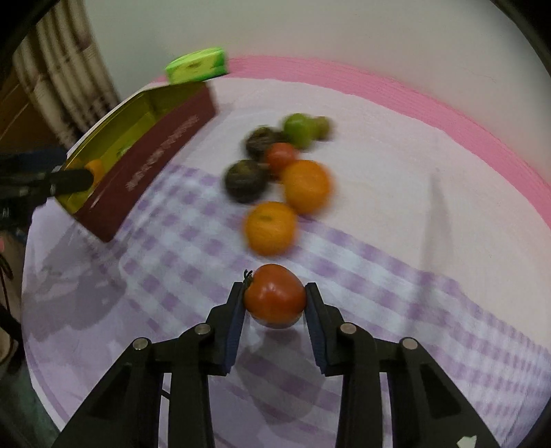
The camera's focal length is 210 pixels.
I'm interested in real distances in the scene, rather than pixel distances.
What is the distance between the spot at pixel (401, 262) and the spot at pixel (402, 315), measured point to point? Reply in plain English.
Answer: approx 40 mm
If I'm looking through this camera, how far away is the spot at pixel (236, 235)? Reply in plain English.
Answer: Close to 156 mm.
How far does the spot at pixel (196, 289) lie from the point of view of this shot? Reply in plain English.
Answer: Somewhere near 137 mm.
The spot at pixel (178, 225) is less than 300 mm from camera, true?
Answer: yes
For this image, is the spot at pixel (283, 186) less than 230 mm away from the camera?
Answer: yes
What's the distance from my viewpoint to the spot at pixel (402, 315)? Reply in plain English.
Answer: Maybe 117 mm.
